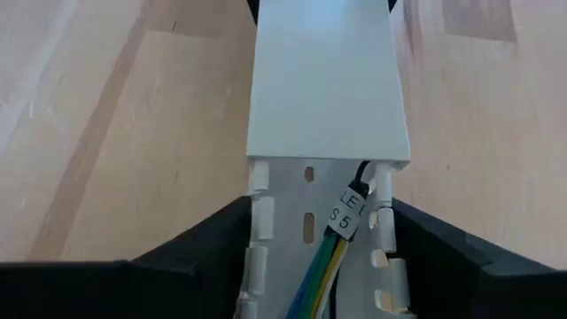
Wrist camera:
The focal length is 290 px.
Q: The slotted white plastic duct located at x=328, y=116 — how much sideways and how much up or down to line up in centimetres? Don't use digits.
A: right by zero centimetres, then up by four centimetres
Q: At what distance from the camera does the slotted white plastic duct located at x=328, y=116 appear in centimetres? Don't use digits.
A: nine centimetres
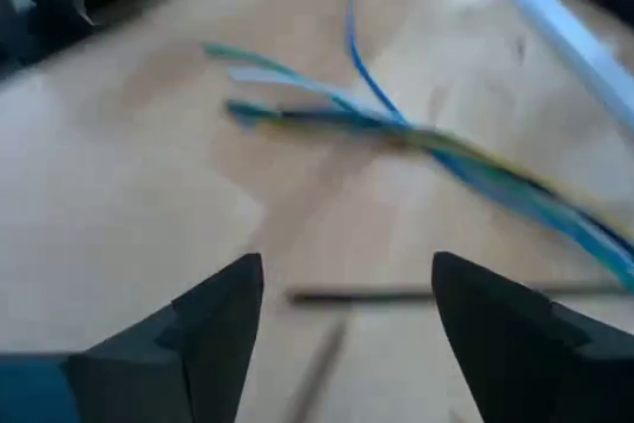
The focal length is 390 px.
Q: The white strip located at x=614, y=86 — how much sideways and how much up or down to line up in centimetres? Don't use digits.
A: right by twenty-five centimetres, then up by four centimetres
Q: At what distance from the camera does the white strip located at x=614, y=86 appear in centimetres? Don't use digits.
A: thirty-three centimetres
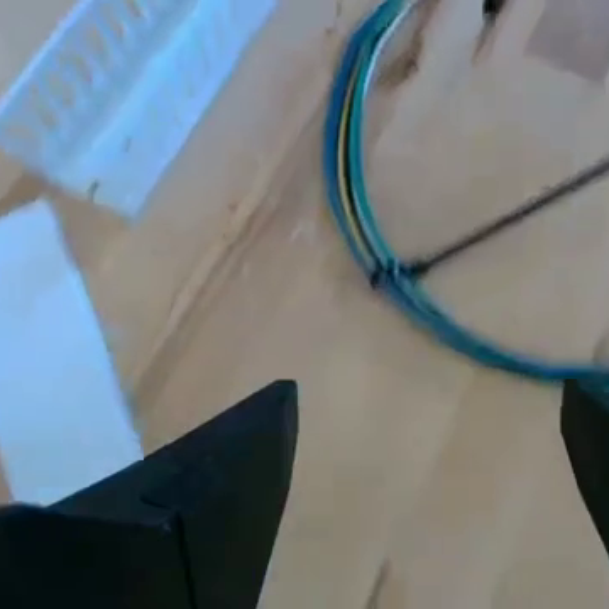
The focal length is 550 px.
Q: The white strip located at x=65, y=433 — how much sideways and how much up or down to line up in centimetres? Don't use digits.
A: left by fourteen centimetres, then down by seven centimetres
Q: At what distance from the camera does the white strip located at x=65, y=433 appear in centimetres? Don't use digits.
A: twenty-three centimetres
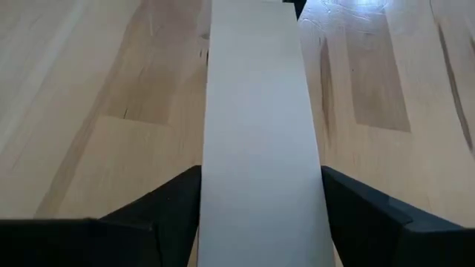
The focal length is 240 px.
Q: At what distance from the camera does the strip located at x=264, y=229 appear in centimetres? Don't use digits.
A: nine centimetres
